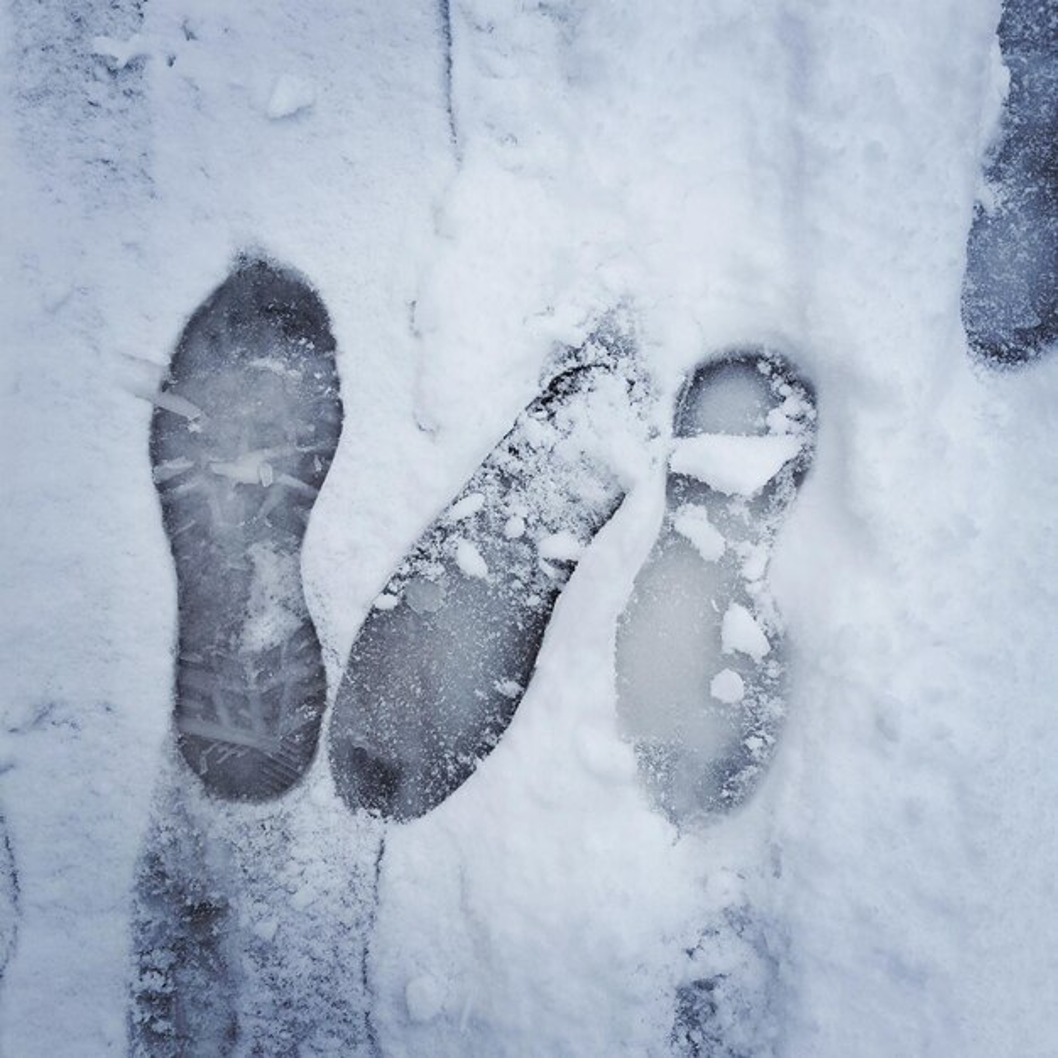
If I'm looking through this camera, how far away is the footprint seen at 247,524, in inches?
~21.0 inches
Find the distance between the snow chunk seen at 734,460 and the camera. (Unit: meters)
~0.514 meters
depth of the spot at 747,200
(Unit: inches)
~19.8 inches
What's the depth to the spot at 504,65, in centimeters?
~50.3 centimeters
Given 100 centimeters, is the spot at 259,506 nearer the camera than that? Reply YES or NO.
YES
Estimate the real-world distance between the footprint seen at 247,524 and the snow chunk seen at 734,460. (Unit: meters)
~0.270 meters
